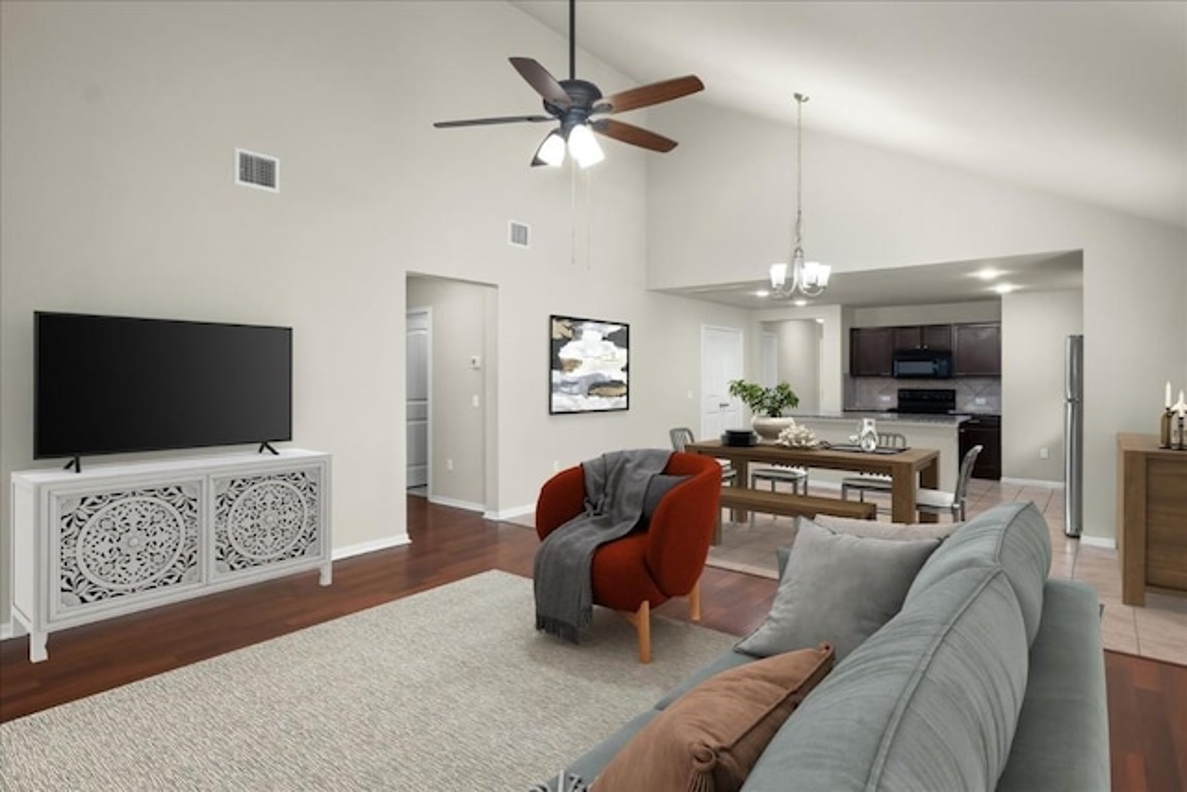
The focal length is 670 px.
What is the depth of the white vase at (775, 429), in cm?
530.9
